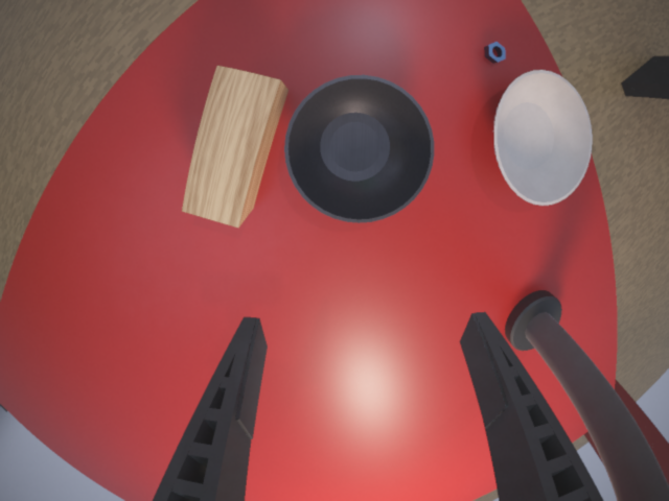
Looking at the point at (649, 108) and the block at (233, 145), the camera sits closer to the block at (233, 145).
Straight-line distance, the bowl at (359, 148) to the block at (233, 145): 11.4 cm.
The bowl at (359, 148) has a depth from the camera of 27.0 cm.
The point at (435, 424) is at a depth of 43.9 cm.
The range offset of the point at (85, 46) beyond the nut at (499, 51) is 60.8 cm.
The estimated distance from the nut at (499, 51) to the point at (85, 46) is 157.2 cm.
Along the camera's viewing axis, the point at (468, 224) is 30.8 cm out.
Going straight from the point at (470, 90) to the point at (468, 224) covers 14.0 cm.
